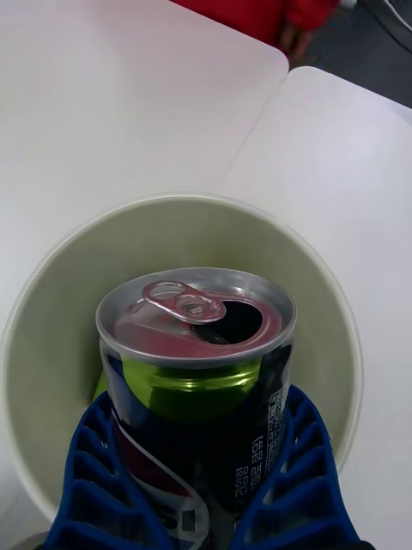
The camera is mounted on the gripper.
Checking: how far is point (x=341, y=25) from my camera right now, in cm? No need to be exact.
Point (x=341, y=25) sits about 168 centimeters away.
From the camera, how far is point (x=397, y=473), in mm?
It's roughly 382 millimeters from the lens.
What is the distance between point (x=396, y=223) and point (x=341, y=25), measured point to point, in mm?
The distance is about 1746 millimeters.
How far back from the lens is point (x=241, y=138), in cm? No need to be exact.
Looks like 50 centimeters.
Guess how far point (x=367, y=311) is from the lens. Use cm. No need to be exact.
Close to 43 centimeters.
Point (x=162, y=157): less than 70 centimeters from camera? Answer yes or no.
yes
